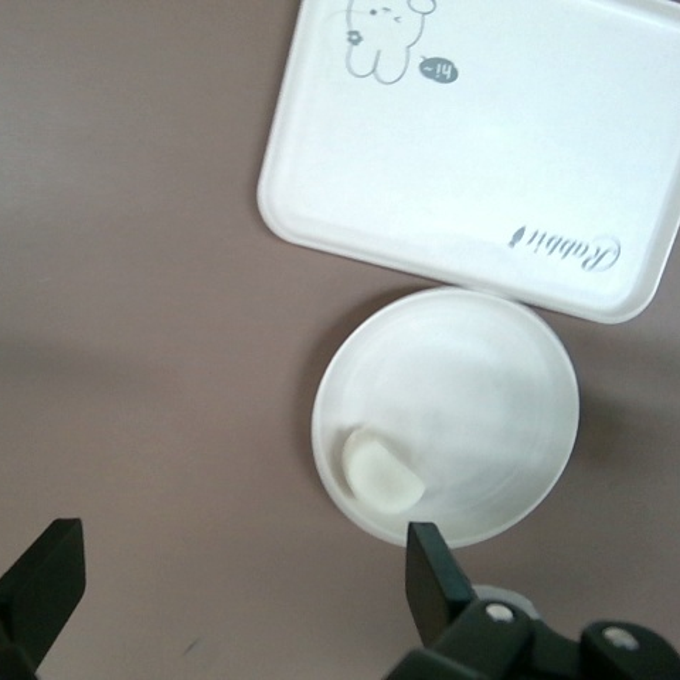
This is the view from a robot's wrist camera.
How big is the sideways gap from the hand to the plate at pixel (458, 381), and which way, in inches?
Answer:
Just about 5.8 in to the right.
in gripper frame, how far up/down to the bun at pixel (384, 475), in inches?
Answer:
Move the gripper 2.4 in down.
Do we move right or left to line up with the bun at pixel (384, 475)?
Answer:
Pretty sure it's right.
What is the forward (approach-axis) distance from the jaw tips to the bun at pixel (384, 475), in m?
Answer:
0.256 m more.
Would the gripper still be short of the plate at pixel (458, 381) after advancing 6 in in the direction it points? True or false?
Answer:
True.
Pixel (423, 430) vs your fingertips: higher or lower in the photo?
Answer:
In the photo, pixel (423, 430) appears higher than the fingertips.
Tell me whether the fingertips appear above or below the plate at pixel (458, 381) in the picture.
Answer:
The fingertips appear below the plate at pixel (458, 381) in the picture.
